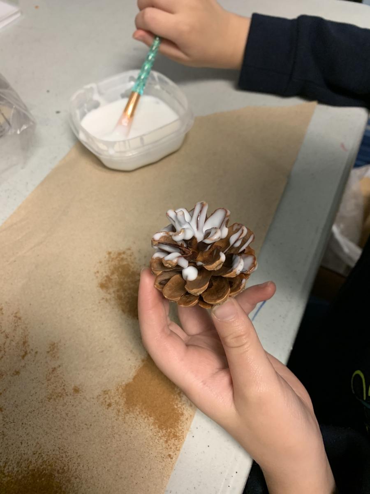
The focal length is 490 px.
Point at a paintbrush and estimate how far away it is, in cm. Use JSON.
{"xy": [138, 87], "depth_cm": 45.6}
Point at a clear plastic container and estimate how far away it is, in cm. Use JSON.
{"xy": [139, 143], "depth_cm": 42.6}
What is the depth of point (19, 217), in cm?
41.8
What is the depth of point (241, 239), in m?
0.297
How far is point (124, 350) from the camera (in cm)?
35.7
